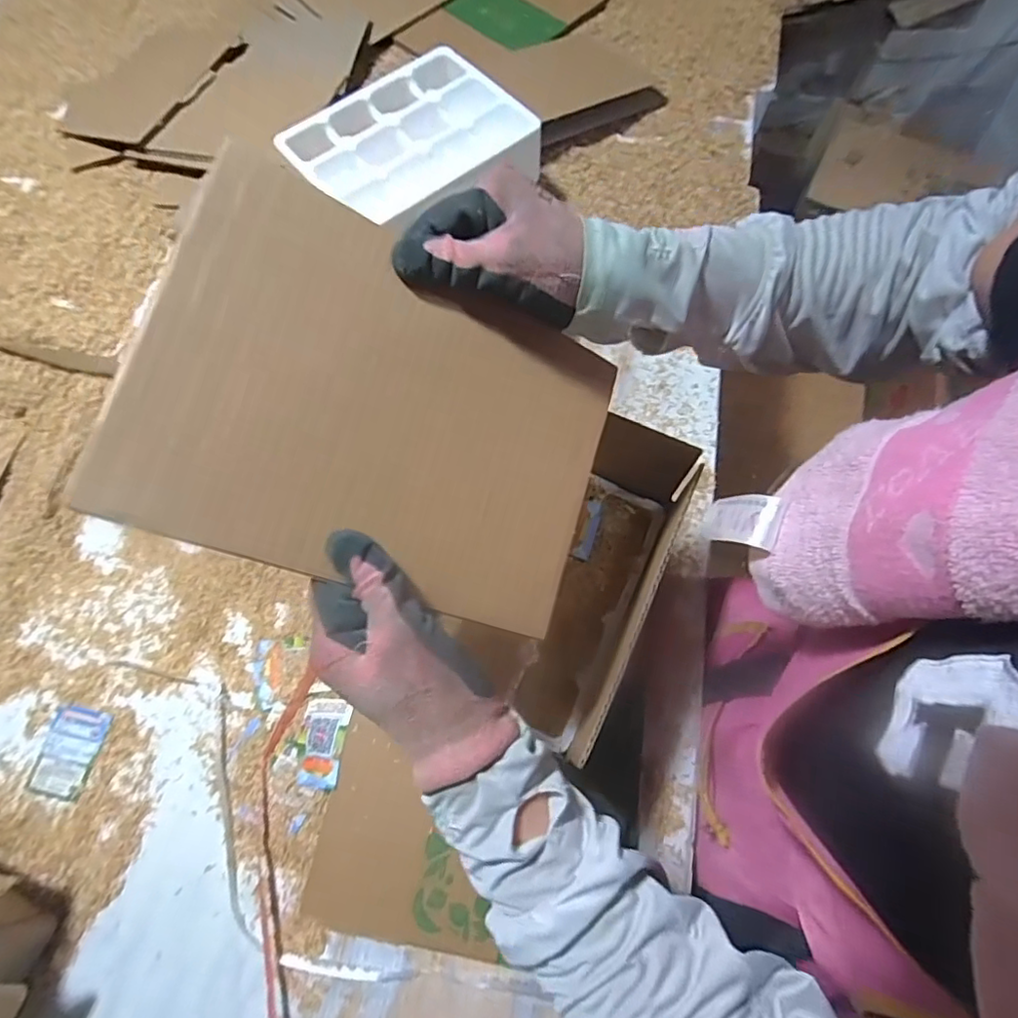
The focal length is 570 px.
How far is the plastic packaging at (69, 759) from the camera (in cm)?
59.3
